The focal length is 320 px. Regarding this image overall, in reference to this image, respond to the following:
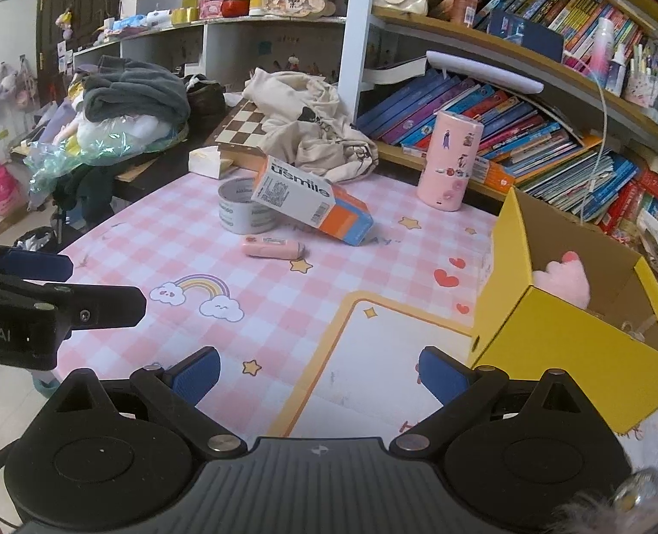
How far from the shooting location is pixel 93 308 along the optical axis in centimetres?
10.1

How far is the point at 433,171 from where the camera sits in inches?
19.46

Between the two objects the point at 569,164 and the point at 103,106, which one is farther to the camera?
the point at 569,164

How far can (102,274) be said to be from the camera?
0.301m

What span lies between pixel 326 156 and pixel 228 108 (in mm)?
247

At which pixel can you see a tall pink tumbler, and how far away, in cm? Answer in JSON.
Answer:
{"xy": [450, 159], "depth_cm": 46.7}

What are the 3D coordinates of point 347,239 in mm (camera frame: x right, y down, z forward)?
(22, -33, 390)

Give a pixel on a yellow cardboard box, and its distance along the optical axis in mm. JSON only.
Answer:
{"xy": [577, 353], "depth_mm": 194}

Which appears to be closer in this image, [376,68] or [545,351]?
[545,351]

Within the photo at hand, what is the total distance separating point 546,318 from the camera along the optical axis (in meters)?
0.195

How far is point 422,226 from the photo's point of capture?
18.35 inches

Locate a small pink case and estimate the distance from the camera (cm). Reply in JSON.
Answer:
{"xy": [272, 247], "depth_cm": 35.2}

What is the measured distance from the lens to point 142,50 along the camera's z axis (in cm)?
75.1

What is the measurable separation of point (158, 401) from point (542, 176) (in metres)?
0.714

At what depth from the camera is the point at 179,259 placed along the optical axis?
1.113 ft

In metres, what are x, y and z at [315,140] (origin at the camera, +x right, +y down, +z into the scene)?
(-0.022, -0.216, 0.521)

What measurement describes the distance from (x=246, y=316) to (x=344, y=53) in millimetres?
492

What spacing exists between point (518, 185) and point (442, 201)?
22.3cm

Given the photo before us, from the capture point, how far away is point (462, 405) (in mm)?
68

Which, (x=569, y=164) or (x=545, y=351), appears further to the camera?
(x=569, y=164)
